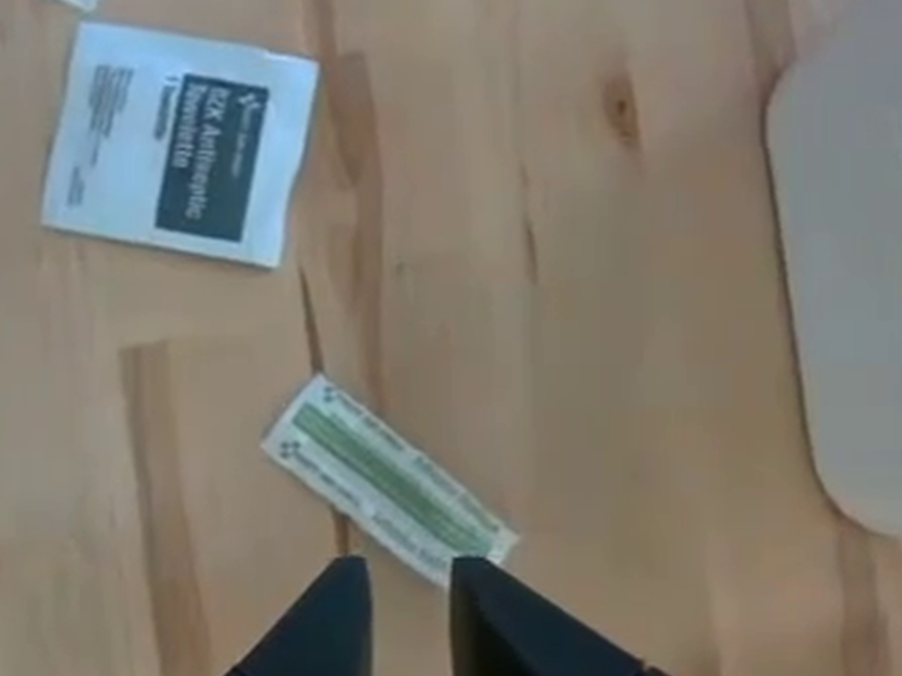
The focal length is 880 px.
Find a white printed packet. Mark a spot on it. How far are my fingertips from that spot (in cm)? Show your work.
Where the fingertips would meet: at (431, 604), depth ≈ 10.9 cm
White printed packet: at (179, 146), depth ≈ 20.1 cm
Ahead = object depth - fingertip depth = 20.1 - 10.9 = 9.2 cm
Right of the fingertips ≈ -4.9 cm
Down from the fingertips ≈ -8.9 cm
Total distance = √(ahead² + right² + down²) = √(9.2² + (-4.9)² + (-8.9)²) = 13.7 cm
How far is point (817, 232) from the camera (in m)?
0.198
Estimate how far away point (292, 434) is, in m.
0.202
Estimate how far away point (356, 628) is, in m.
0.084
